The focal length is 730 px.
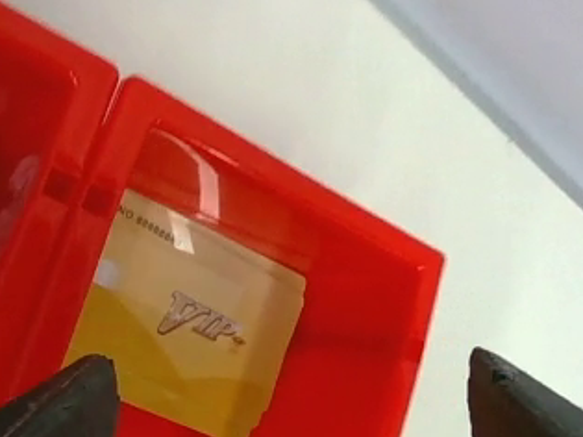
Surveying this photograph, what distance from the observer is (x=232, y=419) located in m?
0.252

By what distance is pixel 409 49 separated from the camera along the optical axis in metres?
0.352

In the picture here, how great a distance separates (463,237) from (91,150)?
22.6 centimetres

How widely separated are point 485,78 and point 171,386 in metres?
0.227

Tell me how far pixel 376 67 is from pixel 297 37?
4.4cm

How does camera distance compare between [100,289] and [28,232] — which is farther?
[100,289]

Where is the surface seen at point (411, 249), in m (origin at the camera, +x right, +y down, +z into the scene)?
(0.039, 0.010, 0.233)

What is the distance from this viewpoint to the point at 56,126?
0.178 m

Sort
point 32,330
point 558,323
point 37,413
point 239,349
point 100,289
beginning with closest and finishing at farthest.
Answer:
point 37,413 → point 32,330 → point 100,289 → point 239,349 → point 558,323

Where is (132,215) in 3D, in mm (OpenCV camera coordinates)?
(-53, -1, 240)

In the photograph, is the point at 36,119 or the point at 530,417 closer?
the point at 530,417

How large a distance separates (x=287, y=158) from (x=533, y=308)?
6.57 inches

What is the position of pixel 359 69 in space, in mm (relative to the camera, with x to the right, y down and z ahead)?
(31, -67, 333)

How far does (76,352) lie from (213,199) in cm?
6.5

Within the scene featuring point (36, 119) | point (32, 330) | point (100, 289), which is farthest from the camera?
point (100, 289)

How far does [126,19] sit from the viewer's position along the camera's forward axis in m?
0.273

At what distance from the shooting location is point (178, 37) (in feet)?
0.932

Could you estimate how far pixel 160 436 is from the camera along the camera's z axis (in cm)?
25.2

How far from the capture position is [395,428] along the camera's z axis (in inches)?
8.77

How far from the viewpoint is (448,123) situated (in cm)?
36.1

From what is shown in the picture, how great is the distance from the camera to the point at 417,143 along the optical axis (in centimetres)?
34.7

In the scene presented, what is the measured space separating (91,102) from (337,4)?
179 millimetres
